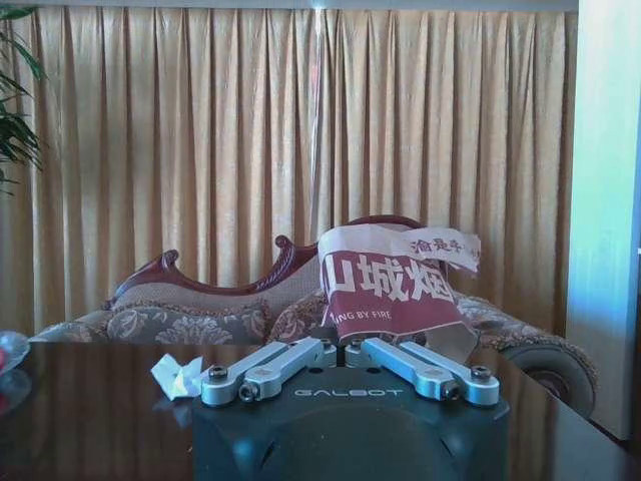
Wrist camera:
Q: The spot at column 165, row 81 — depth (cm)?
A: roughly 243.2 cm
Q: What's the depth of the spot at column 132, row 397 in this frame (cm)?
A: roughly 55.1 cm
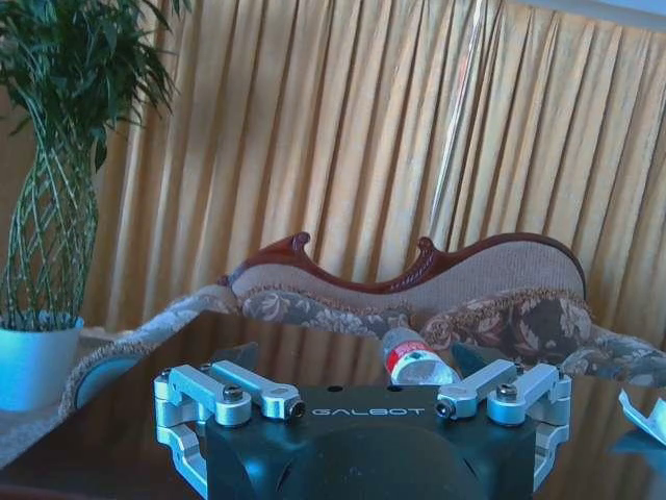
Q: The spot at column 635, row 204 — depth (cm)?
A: roughly 245.8 cm
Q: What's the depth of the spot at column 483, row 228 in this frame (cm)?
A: roughly 247.0 cm
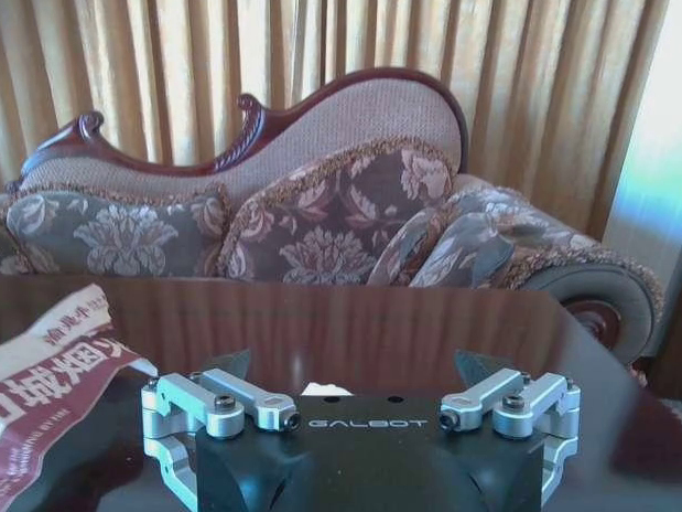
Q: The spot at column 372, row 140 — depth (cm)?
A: roughly 137.7 cm
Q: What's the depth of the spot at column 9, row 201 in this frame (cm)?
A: roughly 147.6 cm
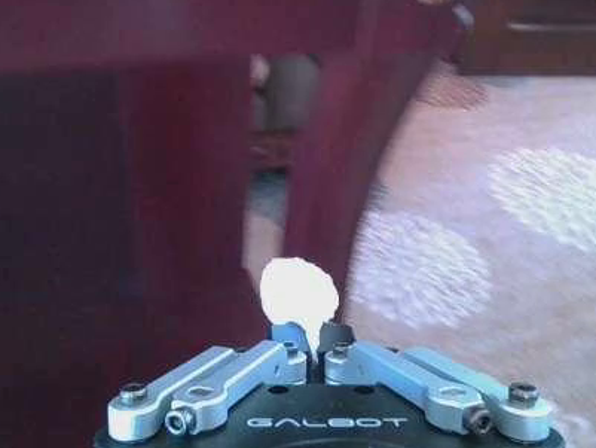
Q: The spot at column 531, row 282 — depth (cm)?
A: roughly 119.2 cm
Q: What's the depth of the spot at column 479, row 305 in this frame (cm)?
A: roughly 113.0 cm
